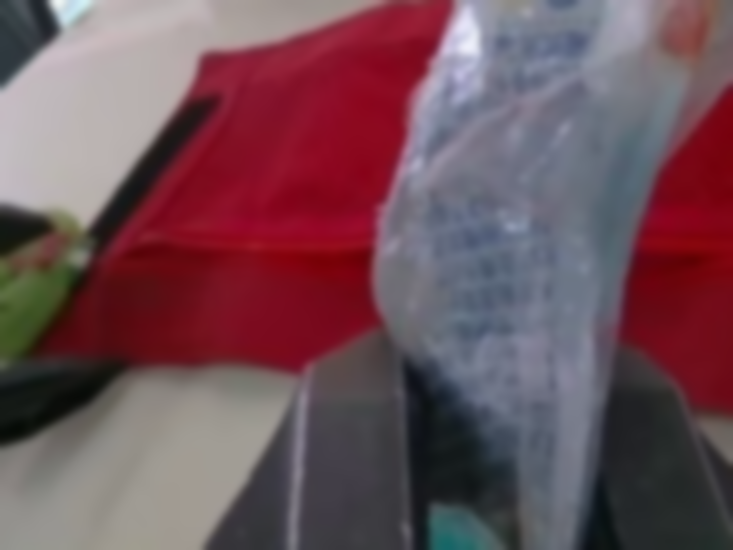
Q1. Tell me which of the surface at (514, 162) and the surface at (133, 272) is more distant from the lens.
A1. My answer is the surface at (133, 272).

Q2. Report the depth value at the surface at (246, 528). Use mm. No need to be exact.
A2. Somewhere near 67 millimeters.

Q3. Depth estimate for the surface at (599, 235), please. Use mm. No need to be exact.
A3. It's about 74 millimeters away.

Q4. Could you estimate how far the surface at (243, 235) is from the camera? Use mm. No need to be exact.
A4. Looks like 399 millimeters.

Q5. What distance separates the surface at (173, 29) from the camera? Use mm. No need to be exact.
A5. About 685 millimeters.

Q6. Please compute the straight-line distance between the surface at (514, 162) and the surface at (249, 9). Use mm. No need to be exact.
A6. Best guess: 580 millimeters.

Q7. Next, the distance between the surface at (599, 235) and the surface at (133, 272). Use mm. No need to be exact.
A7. About 371 millimeters.

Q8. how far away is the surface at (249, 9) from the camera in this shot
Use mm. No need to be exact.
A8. The camera is 635 millimeters from the surface at (249, 9).

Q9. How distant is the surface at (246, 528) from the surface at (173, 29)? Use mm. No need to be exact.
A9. 650 millimeters

